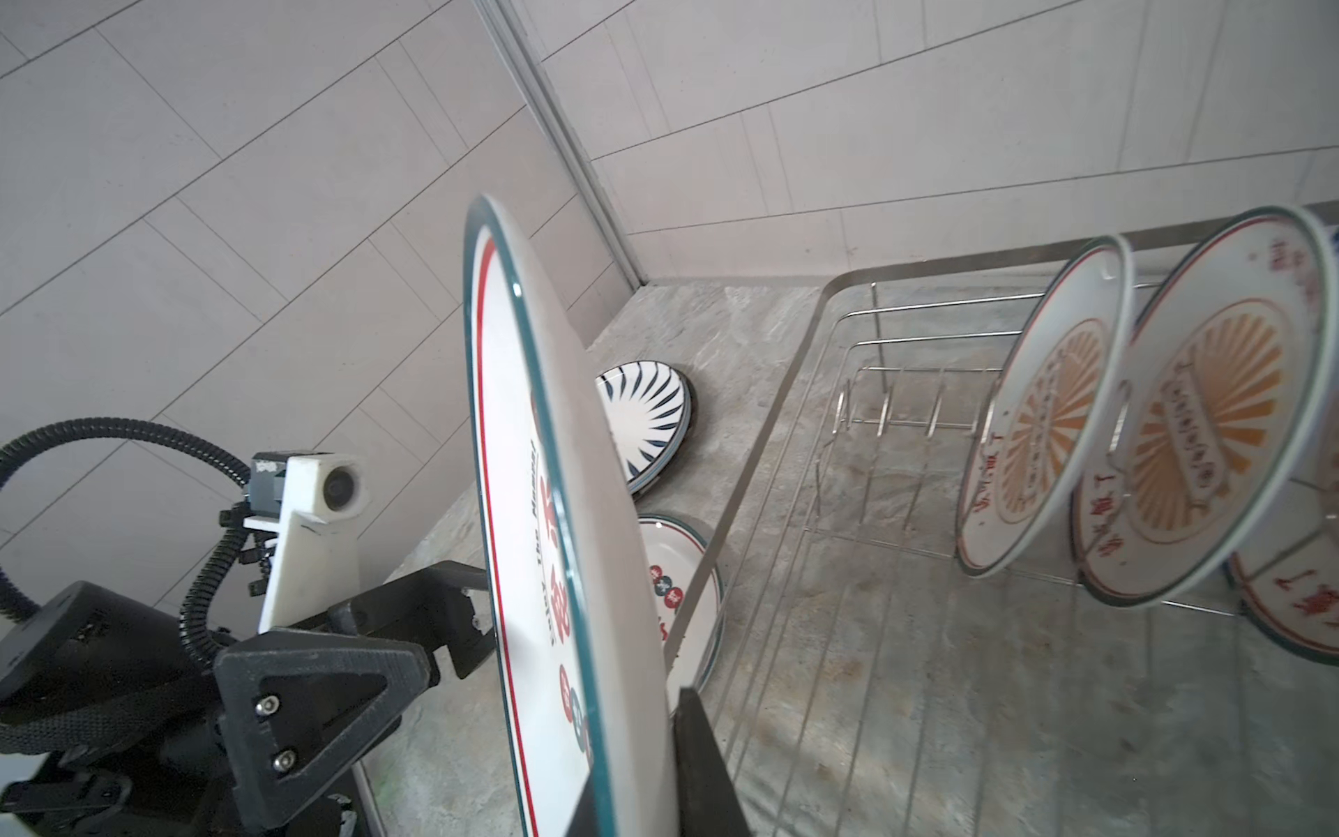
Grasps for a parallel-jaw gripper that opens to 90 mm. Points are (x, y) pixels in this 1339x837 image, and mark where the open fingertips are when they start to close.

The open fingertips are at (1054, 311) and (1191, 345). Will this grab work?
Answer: Yes

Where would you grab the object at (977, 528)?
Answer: [[1010, 337], [1195, 355]]

